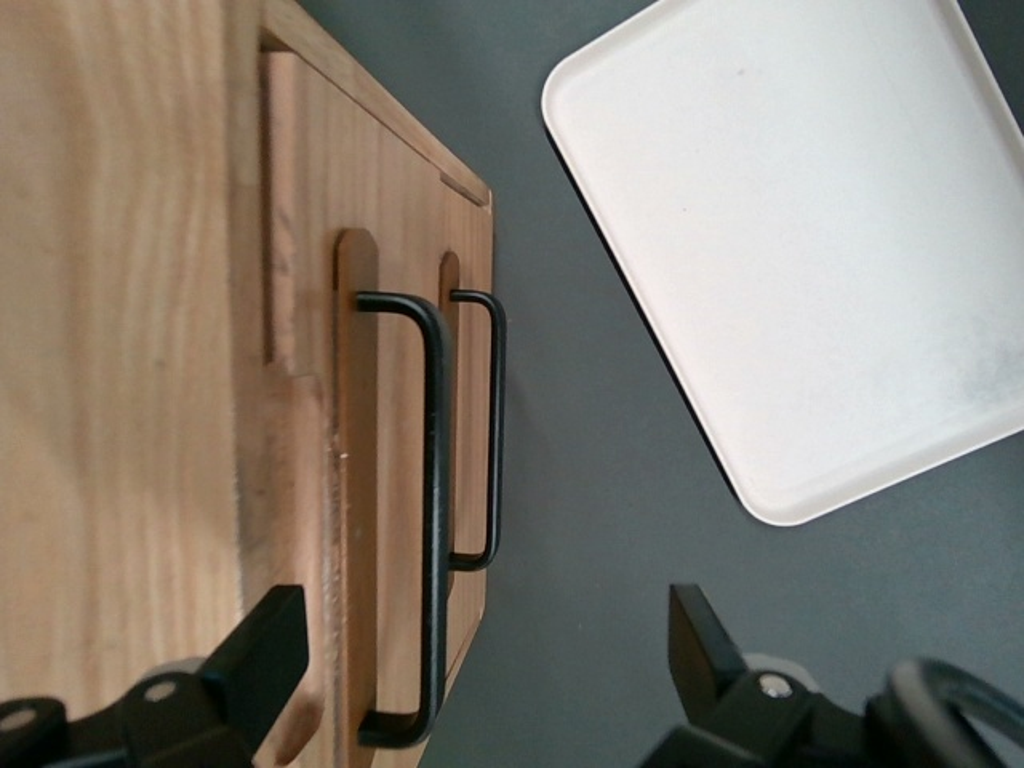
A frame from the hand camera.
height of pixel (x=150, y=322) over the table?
33.2 cm
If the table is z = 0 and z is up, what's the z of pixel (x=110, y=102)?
33.1 cm
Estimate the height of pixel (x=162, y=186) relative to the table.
33.1 cm
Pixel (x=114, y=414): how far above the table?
33.2 cm
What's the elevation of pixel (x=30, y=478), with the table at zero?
33.3 cm
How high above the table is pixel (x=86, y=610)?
33.3 cm
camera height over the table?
47.5 cm
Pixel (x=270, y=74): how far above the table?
31.1 cm
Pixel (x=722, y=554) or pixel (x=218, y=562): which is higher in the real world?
pixel (x=218, y=562)
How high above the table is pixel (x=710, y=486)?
0.0 cm
